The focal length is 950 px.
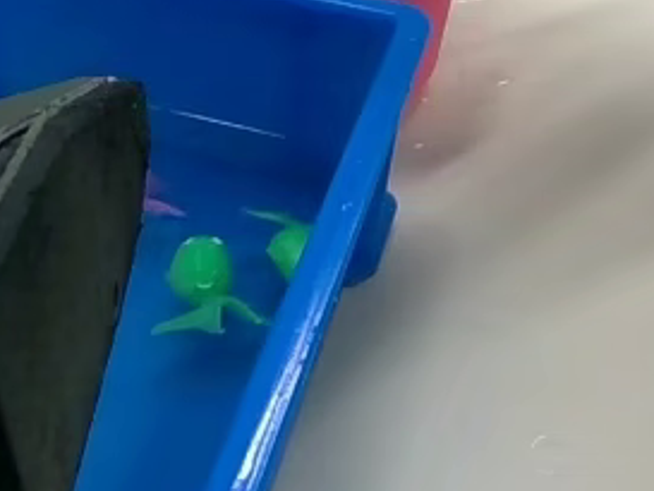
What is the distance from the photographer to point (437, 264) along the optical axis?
31.6 centimetres

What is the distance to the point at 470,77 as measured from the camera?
0.397 metres

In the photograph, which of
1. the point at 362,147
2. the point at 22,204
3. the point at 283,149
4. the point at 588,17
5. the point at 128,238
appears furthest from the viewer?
the point at 588,17

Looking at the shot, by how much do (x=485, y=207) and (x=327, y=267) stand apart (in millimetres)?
143

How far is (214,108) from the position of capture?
0.314m

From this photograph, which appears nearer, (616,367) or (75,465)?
(75,465)

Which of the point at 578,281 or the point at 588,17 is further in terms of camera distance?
the point at 588,17

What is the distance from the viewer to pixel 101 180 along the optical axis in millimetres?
83

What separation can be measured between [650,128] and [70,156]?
0.348 meters

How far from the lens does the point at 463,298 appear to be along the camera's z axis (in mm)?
307

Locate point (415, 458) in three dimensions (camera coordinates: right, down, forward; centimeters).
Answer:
(2.4, 5.7, 26.0)

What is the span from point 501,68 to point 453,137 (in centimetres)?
5.7

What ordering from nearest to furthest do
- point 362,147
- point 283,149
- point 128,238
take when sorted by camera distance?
point 128,238 → point 362,147 → point 283,149

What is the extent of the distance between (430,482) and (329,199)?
84 mm

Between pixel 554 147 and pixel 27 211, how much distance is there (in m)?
0.325

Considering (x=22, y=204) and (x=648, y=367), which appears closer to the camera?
(x=22, y=204)

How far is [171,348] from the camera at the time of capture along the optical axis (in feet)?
0.886

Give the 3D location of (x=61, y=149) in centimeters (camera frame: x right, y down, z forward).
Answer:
(-2.0, -0.7, 7.3)

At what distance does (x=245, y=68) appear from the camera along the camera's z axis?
0.301 meters

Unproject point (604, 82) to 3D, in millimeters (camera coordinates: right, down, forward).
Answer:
(123, -72, 403)

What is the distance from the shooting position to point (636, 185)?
357 millimetres

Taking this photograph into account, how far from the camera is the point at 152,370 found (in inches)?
10.39

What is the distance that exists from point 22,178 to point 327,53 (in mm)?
228
